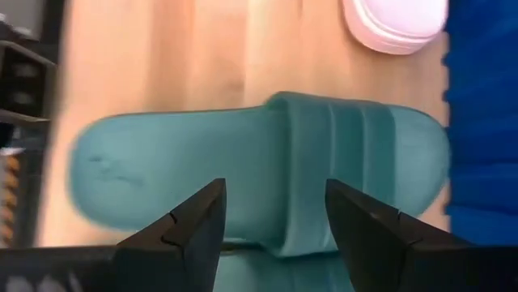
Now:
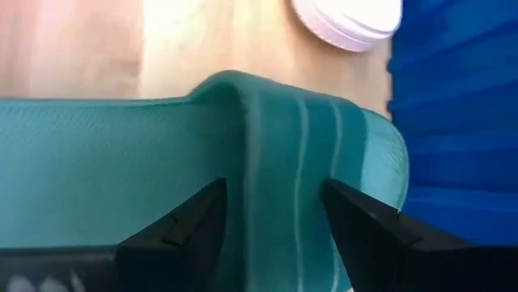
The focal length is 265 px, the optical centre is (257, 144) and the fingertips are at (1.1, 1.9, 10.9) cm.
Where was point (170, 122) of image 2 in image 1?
[252, 123]
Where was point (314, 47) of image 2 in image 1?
[369, 55]
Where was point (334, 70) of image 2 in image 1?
[388, 71]
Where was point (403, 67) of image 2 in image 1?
[458, 60]
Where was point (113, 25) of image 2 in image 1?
[228, 61]
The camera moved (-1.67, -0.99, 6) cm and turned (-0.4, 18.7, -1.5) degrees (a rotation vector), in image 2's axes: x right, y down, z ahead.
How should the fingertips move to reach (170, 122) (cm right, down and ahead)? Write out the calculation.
Same point in image 1: (252, 123)
Lens distortion: small
With the camera's turn undone = (252, 123) rotated by (0.4, -18.7, 1.5) degrees = (162, 118)
Shift in x = 162 − 170 = -8 px, too small to triangulate
Depth by eye ≈ 11.1 cm
Right of the camera = (x − centre x) × depth ÷ focal length = (170 − 257) × 11.1 ÷ 265 = -3.6 cm
Down from the camera = (y − centre y) × depth ÷ focal length = (122 − 144) × 11.1 ÷ 265 = -0.9 cm
Offset = (right, down, depth) − fingertips = (-3.6, -0.9, 11.1) − (1.1, 1.9, 10.9) = (-4.7, -2.8, 0.2) cm
Between the fingers? no
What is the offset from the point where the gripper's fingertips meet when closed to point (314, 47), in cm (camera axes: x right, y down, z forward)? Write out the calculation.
Same point in image 1: (369, 55)
Lens distortion: small
With the camera's turn undone = (369, 55) rotated by (0.4, -18.7, 1.5) degrees = (279, 62)
Shift in x = 279 − 314 = -35 px
Pixels from centre = 279 − 257 = 22 px
Depth = (focal length × move right − pixels from centre × move ahead) ÷ shift = (265 × (-1.67) − 22 × 6) ÷ (-35) = (-442.55 − 132) ÷ (-35) = -574.55 ÷ (-35) = 16.4 cm
Right of the camera = (x − centre x) × depth ÷ focal length = (314 − 257) × 16.4 ÷ 265 = 3.5 cm
Down from the camera = (y − centre y) × depth ÷ focal length = (47 − 144) × 16.4 ÷ 265 = -6.0 cm
Offset = (right, down, depth) − fingertips = (3.5, -6.0, 16.4) − (1.1, 1.9, 10.9) = (2.4, -7.9, 5.5) cm
Between the fingers? no
